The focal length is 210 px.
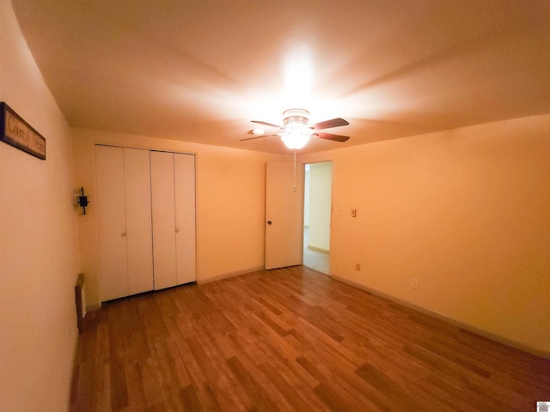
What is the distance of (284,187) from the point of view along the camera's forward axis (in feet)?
13.2

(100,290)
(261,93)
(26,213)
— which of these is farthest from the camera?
(100,290)

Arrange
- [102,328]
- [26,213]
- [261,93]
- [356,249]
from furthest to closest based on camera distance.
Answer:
[356,249], [102,328], [261,93], [26,213]

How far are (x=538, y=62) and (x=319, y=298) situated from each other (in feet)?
9.44

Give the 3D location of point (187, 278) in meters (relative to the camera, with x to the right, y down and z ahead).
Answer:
(-1.37, 1.14, 3.31)

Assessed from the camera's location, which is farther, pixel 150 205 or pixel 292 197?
pixel 292 197

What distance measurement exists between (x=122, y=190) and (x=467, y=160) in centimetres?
411

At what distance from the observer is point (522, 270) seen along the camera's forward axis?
2.02 m

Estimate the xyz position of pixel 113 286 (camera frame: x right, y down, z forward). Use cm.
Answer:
(-212, 105, 277)

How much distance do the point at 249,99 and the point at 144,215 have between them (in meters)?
2.28

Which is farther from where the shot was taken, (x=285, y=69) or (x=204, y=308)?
(x=204, y=308)

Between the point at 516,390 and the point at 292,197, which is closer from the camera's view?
the point at 516,390

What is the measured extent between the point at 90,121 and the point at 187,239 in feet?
6.07

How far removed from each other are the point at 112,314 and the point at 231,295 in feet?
4.64

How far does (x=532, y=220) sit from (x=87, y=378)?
13.4 feet

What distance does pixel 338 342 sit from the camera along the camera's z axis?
210 cm

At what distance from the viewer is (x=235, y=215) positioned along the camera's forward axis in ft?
12.1

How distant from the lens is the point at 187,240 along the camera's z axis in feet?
10.8

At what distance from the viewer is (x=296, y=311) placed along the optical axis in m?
2.63

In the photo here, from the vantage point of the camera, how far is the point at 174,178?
3105 millimetres

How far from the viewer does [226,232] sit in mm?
3625

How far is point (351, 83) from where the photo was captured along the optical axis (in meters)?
1.39

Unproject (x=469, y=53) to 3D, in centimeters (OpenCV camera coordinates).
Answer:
(100, -78, 108)
